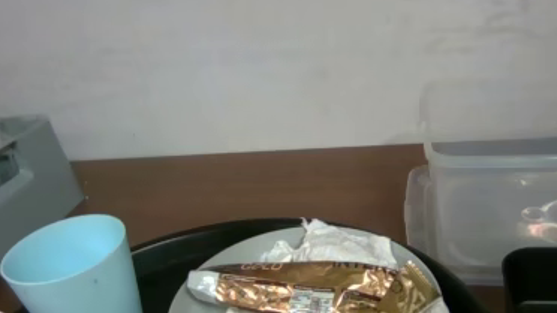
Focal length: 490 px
more remote of the spot at (397,137) and the spot at (17,183) - the spot at (397,137)
wrapper (x, y) - (310,294)
true distance the spot at (135,3) to the spot at (316,5) - 0.217 metres
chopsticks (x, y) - no chopsticks in this image
